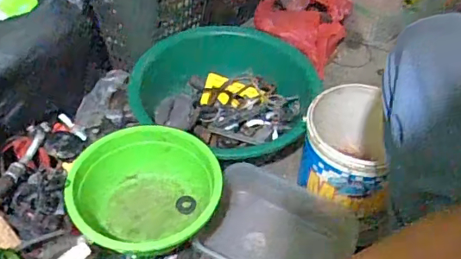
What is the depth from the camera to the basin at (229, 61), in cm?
98.3
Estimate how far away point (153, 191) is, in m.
0.702
